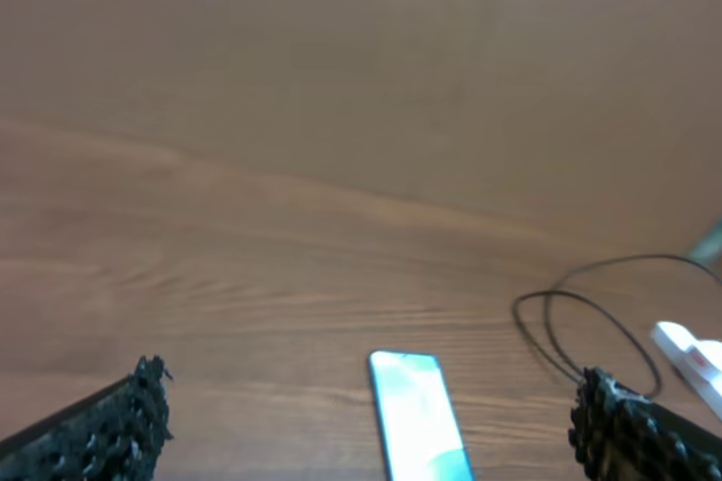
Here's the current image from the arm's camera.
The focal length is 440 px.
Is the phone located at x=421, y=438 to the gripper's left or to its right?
right
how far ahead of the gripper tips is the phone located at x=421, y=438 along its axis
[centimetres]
approximately 19.1 cm
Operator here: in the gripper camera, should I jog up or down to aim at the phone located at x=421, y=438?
down
